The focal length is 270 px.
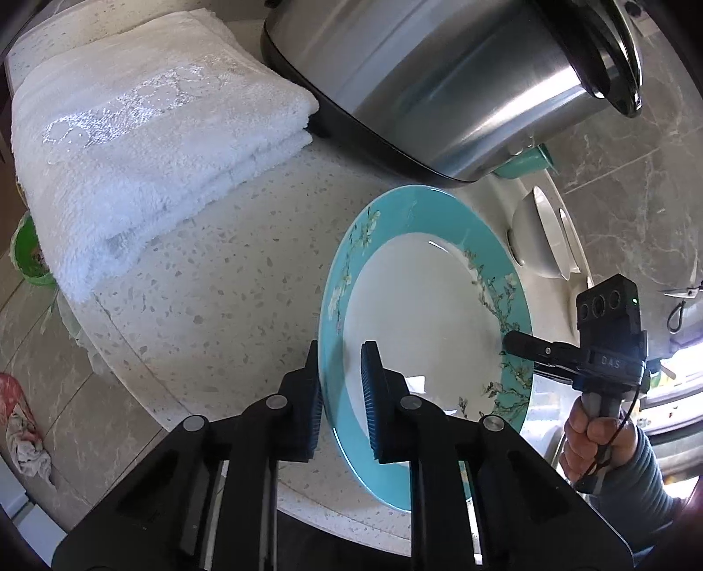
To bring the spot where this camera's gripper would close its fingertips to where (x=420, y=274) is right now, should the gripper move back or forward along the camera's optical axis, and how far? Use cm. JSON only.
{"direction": "forward", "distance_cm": 4.3}

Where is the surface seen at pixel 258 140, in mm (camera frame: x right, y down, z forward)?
(-44, -71, 115)

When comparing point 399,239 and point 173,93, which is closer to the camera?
point 173,93

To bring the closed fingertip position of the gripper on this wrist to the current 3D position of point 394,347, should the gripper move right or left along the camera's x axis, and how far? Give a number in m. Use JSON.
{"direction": "right", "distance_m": 0.026}

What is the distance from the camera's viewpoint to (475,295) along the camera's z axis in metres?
0.193

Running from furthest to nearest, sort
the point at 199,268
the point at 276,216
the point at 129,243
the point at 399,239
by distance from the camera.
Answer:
the point at 399,239 > the point at 276,216 > the point at 199,268 > the point at 129,243

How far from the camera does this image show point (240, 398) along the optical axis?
0.104 meters

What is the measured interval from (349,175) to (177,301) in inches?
5.40

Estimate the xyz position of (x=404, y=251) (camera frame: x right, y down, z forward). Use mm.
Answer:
(37, -22, 172)

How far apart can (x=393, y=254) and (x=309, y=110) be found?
0.104 m

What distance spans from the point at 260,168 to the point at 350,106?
0.235 feet

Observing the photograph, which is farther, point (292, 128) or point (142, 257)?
point (292, 128)

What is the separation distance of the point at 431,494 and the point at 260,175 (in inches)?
6.27

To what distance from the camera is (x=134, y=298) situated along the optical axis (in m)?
0.088

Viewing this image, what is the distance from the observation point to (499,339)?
0.629ft

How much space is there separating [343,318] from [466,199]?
8.70 inches

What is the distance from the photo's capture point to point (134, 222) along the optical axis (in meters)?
0.077

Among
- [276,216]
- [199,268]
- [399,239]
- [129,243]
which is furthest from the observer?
[399,239]

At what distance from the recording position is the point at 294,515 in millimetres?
97

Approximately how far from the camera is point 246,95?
109mm

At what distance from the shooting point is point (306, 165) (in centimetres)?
16.0

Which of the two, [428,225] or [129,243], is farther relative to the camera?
[428,225]

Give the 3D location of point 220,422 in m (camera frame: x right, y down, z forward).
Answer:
(-0.039, 0.041, 0.068)

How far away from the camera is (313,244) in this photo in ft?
0.483

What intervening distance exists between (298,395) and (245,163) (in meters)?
0.109

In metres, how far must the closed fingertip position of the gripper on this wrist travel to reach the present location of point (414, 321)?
0.054

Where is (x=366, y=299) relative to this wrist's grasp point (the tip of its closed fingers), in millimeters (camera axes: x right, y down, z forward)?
(10, -27, 19)
